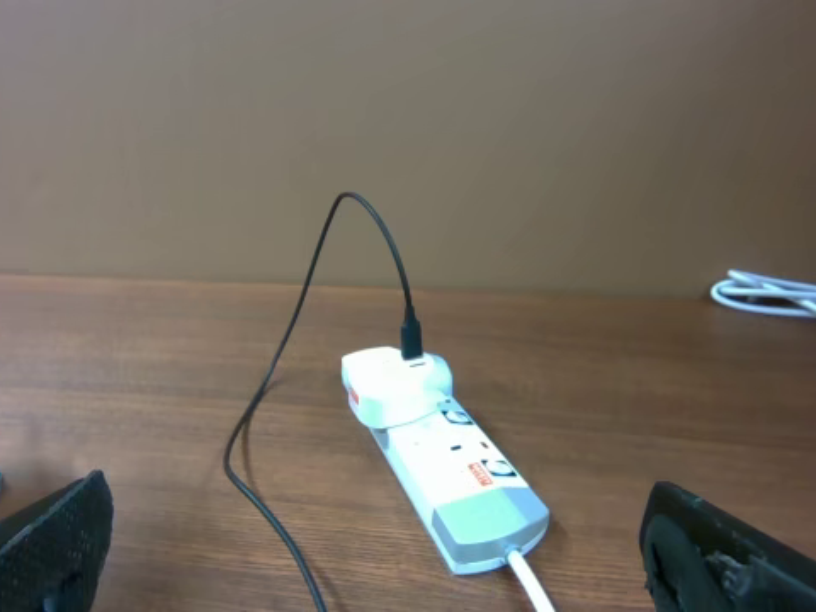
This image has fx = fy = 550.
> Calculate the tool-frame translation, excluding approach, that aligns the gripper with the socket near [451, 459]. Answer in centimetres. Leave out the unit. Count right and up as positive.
+4.5, -15.8
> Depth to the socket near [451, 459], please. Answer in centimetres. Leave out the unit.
34.2
